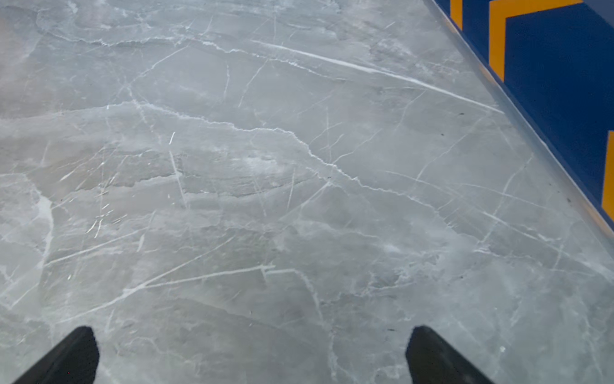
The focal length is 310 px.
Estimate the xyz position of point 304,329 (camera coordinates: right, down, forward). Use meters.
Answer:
(-0.004, 0.078, 0.196)

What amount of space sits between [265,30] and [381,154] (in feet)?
0.556

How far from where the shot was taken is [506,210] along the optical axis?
0.809 ft

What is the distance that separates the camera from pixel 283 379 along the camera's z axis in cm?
18.3

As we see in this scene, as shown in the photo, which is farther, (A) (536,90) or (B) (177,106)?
(A) (536,90)

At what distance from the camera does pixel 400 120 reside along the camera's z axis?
272 mm

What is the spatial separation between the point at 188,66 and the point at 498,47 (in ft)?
1.084

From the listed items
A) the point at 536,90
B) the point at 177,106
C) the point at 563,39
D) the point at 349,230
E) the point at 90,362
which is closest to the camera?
the point at 90,362

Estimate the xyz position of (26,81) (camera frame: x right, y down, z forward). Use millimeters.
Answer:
(-266, -98, 247)

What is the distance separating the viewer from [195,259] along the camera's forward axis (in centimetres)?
20.3

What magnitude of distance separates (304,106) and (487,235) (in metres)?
0.161

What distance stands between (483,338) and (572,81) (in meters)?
0.230

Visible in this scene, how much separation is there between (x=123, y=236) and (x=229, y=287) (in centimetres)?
8.4

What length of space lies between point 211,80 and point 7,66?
8.11 inches

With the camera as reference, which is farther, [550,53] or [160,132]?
[550,53]

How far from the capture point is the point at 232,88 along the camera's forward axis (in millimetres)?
269

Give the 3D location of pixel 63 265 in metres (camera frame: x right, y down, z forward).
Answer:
(-0.165, 0.047, 0.189)

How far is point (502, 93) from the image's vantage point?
36.4 centimetres

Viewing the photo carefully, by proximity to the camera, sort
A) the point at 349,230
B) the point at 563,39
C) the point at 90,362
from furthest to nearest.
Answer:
the point at 563,39, the point at 349,230, the point at 90,362

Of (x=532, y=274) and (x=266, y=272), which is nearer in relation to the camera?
(x=266, y=272)

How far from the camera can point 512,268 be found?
0.229 m

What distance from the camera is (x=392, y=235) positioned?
228 millimetres

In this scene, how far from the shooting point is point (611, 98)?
0.278 metres
